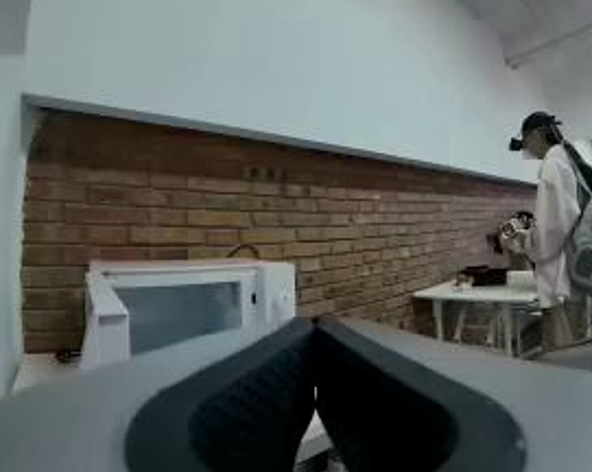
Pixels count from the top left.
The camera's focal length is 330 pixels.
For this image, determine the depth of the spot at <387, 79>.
1.46 metres or so.
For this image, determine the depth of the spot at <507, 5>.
2.34 metres or so.
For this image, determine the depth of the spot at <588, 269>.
1.09 metres or so.
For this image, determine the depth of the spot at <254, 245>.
1.18 metres or so.
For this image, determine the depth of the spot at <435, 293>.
1.59 metres or so.
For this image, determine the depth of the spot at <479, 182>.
2.25 metres or so.
